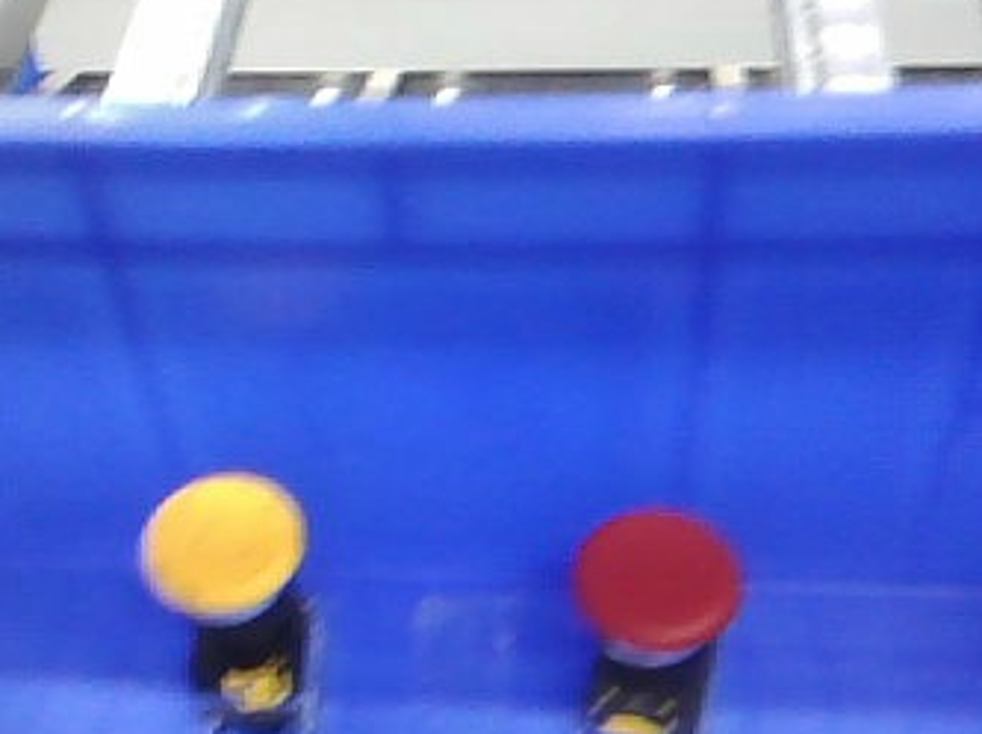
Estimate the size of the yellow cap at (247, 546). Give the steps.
Actual span ~ 3.9 cm
Endpoints: (143, 546), (305, 546)
Span in the image = 305 - 143 = 162 px
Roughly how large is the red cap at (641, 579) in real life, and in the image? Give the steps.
Actual span ~ 3.7 cm
Endpoints: (576, 579), (741, 579)
Span in the image = 741 - 576 = 165 px
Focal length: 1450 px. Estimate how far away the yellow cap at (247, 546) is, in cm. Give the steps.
Depth = focal length * actual span / span in the image = 1450 * 3.9 / 162 = 34.9 cm
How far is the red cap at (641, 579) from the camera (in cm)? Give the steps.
Depth = focal length * actual span / span in the image = 1450 * 3.7 / 165 = 32.5 cm
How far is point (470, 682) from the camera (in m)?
0.404
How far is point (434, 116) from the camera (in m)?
0.313
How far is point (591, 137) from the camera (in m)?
0.305
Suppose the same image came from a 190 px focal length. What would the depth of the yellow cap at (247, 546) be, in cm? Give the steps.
Depth = focal length * actual span / span in the image = 190 * 3.9 / 162 = 4.6 cm
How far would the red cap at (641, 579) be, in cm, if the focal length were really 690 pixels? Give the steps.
Depth = focal length * actual span / span in the image = 690 * 3.7 / 165 = 15.5 cm
